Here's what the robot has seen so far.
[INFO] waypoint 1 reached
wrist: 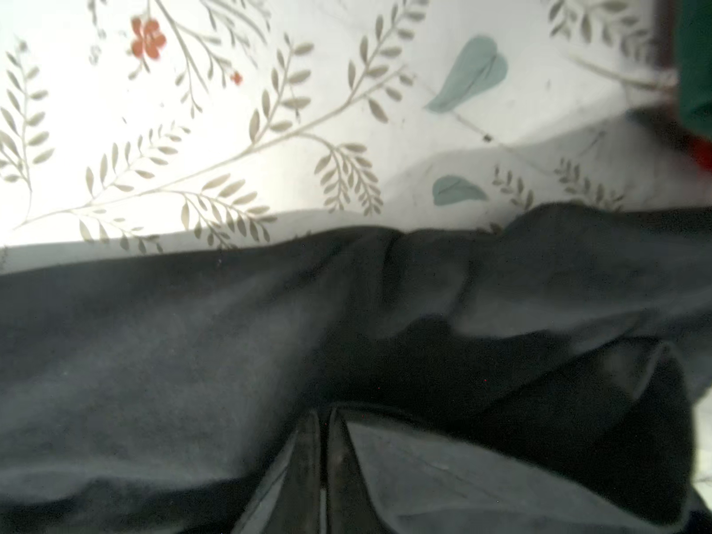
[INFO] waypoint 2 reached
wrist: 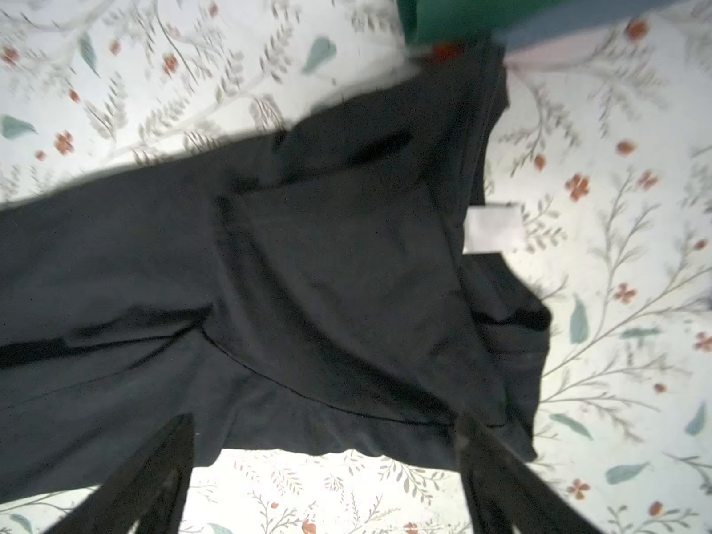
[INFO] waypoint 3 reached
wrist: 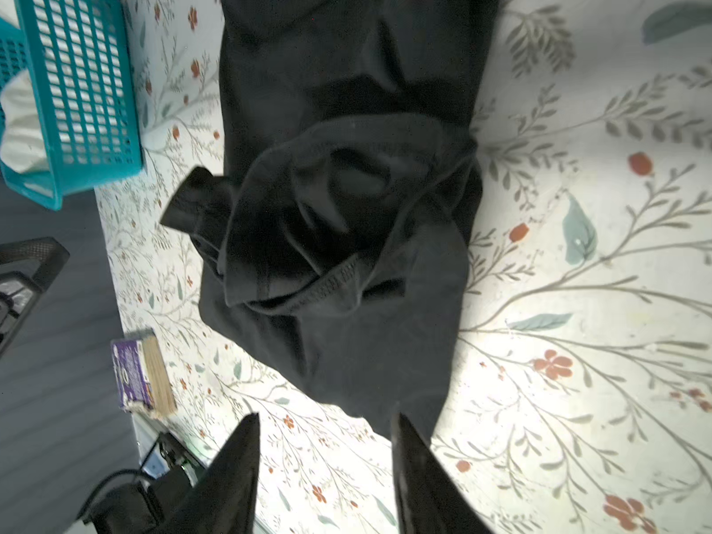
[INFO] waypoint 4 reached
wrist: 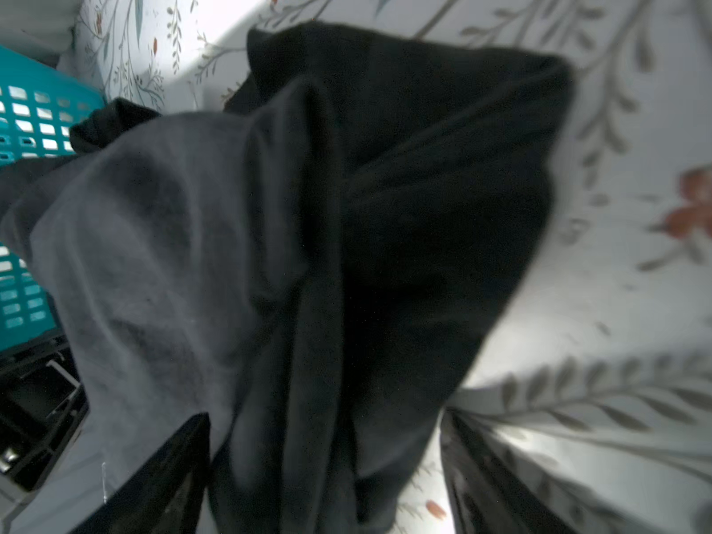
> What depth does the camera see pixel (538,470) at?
86 millimeters
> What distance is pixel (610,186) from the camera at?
67 millimeters
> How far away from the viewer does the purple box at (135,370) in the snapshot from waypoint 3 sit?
495 millimeters
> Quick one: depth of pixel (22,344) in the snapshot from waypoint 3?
500 millimeters
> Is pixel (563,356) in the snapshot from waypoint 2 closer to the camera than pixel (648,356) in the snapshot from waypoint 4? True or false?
False
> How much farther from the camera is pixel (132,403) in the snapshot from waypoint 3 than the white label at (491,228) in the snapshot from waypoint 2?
289 millimeters
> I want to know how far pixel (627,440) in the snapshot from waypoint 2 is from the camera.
243 millimeters
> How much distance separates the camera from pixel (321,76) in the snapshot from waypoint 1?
108 millimeters
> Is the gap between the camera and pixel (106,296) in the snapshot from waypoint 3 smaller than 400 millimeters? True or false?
False
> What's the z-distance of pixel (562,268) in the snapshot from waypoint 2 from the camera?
235 millimeters
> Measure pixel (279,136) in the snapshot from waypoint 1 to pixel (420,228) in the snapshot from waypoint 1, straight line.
66 millimeters
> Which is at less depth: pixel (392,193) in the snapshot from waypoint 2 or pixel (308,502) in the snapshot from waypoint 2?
Pixel (392,193) in the snapshot from waypoint 2
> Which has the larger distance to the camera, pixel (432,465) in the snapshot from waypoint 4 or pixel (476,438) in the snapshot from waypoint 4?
Pixel (432,465) in the snapshot from waypoint 4
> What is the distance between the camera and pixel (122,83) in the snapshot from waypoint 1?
100 millimeters
